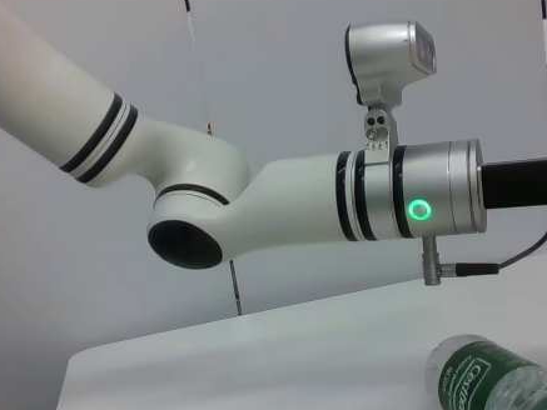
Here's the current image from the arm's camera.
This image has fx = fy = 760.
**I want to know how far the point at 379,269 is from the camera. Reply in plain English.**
Its depth is about 35.7 inches.

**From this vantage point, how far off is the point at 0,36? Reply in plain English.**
Depth: 18.3 inches.

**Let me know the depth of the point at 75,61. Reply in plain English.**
Roughly 32.4 inches from the viewpoint.

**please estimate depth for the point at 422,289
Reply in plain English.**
Roughly 33.6 inches from the viewpoint.

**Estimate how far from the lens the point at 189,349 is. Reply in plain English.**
About 30.4 inches from the camera.

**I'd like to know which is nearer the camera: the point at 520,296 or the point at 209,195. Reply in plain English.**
The point at 209,195.

